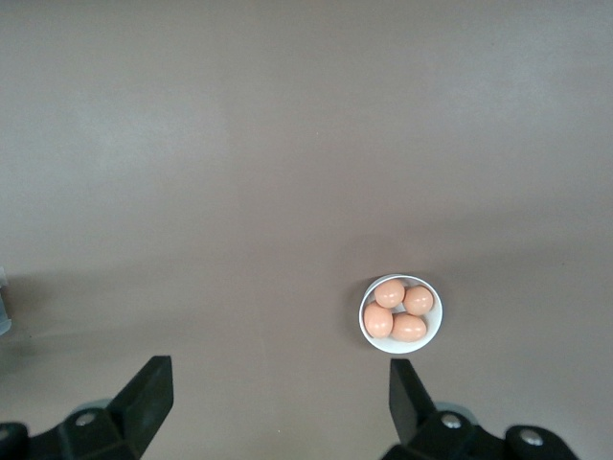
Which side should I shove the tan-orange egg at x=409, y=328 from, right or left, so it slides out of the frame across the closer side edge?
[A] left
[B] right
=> A
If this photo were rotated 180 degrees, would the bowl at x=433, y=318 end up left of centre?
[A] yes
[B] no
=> A
